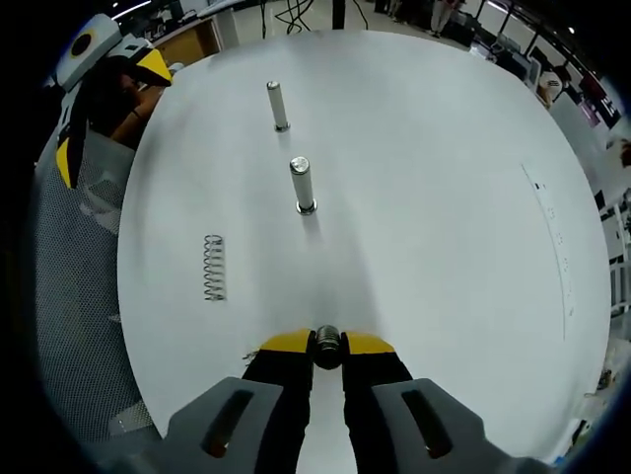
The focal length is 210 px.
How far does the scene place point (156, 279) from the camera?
0.494 ft

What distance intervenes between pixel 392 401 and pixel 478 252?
17.2 centimetres

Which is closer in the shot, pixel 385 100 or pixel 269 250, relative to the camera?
pixel 269 250

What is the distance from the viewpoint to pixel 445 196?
173mm

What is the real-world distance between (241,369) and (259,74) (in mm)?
368

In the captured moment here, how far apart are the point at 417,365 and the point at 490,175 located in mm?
224

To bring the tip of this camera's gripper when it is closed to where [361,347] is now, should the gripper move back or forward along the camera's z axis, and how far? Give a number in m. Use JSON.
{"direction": "back", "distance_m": 0.037}

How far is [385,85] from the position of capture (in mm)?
220

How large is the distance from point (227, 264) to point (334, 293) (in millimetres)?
89

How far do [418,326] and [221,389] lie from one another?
143mm

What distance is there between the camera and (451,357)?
13.3 cm

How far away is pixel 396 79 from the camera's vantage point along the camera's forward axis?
22.7 centimetres

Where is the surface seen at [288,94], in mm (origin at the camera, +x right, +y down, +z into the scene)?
(-44, -183, 212)

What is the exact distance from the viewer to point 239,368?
0.133 metres

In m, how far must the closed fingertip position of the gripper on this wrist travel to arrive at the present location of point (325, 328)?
0.009

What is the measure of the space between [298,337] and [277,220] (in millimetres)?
96

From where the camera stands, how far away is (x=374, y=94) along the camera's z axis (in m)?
0.213

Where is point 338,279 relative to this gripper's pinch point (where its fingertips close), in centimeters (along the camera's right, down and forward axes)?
(0.7, -3.3, 2.7)

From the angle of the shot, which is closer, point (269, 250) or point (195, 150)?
point (269, 250)

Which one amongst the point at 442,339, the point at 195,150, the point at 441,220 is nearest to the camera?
the point at 442,339

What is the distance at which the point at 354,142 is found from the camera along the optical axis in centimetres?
18.8

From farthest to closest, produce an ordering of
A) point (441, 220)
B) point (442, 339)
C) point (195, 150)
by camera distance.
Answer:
point (195, 150) > point (441, 220) > point (442, 339)

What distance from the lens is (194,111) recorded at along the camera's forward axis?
8.37 inches

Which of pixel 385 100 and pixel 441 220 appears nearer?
pixel 441 220

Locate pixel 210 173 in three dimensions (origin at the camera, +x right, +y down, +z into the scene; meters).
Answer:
(-0.114, -0.068, 0.180)

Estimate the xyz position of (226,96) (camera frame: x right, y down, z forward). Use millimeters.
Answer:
(-137, -203, 217)

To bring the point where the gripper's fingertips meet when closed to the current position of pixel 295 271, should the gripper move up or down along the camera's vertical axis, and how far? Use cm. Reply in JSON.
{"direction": "up", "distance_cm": 3.9}
